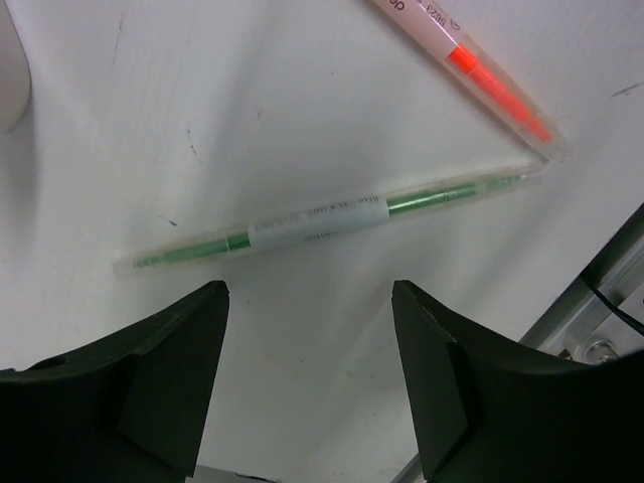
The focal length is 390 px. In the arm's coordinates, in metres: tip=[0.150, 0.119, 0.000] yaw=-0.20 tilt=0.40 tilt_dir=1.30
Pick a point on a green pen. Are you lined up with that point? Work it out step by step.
Green pen: at (323, 221)
Going straight down, the gripper lands at: (309, 277)
Error right in the picture ≈ 0.005 m
Error up in the picture ≈ 0.024 m
Picture right, in the arm's axes = (cos(yaw), sin(yaw)) = (cos(-0.20), sin(-0.20)) = (0.980, -0.199)
Picture up, in the arm's axes = (-sin(yaw), cos(yaw)) = (0.199, 0.980)
Move = error right × picture right + error up × picture up = 0.005 × (0.980, -0.199) + 0.024 × (0.199, 0.980) = (0.010, 0.023) m
Goal = tip + move = (0.150, 0.119) + (0.010, 0.023) = (0.160, 0.142) m
Length of the move = √(0.010² + 0.023²) = 0.025 m
Lined up (within 0.02 m)? 0.025 ≥ 0.02, so no
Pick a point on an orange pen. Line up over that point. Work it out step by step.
Orange pen: at (424, 19)
Going straight down, the gripper lands at: (309, 277)
Error right in the picture ≈ 0.036 m
Error up in the picture ≈ 0.089 m
Picture right, in the arm's axes = (cos(yaw), sin(yaw)) = (cos(-0.20), sin(-0.20)) = (0.980, -0.199)
Picture up, in the arm's axes = (-sin(yaw), cos(yaw)) = (0.199, 0.980)
Move = error right × picture right + error up × picture up = 0.036 × (0.980, -0.199) + 0.089 × (0.199, 0.980) = (0.053, 0.080) m
Goal = tip + move = (0.150, 0.119) + (0.053, 0.080) = (0.203, 0.199) m
Length of the move = √(0.053² + 0.080²) = 0.096 m
Lined up before the move (within 0.02 m)? 0.096 ≥ 0.02, so no
